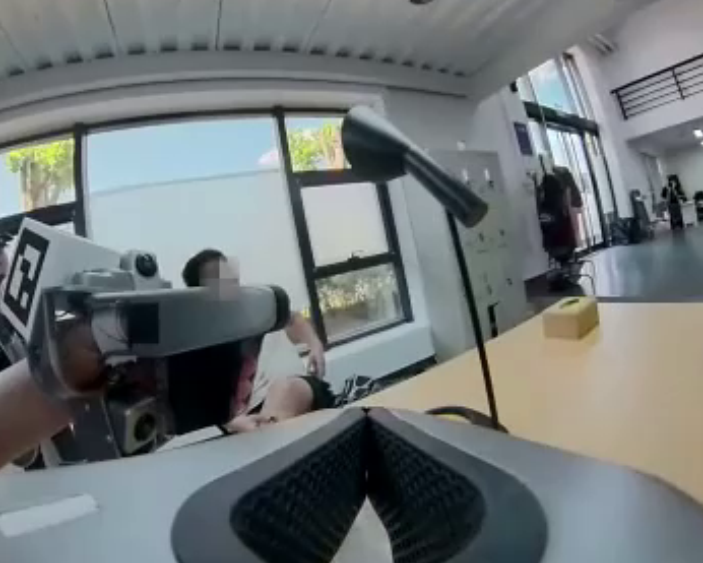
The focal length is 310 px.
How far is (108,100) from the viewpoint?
1.657 metres

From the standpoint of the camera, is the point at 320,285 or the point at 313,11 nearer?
the point at 313,11

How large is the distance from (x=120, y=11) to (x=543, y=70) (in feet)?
19.951

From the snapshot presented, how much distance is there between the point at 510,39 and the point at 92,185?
12.603ft

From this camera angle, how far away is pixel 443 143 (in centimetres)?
282.8

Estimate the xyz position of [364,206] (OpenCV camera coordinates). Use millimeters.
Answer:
(121, -704, 2817)

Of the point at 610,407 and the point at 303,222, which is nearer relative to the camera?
the point at 610,407

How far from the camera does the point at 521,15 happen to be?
181.4cm

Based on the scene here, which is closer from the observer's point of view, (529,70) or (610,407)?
(610,407)

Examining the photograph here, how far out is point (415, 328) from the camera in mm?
2690

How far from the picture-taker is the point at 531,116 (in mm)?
3883

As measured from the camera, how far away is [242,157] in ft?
7.834

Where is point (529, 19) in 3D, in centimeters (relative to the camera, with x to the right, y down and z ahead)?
(152.5, -224.0, 185.6)

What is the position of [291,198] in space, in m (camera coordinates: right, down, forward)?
(-0.512, -0.699, 2.517)

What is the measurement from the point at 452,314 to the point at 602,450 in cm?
208.7

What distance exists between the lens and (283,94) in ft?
7.329

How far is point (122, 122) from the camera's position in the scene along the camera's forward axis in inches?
76.66

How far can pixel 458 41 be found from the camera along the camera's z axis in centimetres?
218.8

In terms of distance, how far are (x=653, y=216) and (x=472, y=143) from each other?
5807 mm

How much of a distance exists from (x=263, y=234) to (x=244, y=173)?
1.765 ft

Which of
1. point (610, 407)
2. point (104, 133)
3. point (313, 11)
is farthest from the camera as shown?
point (104, 133)

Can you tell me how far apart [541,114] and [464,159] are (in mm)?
3066

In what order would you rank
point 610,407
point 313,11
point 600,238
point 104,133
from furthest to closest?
point 600,238
point 104,133
point 313,11
point 610,407
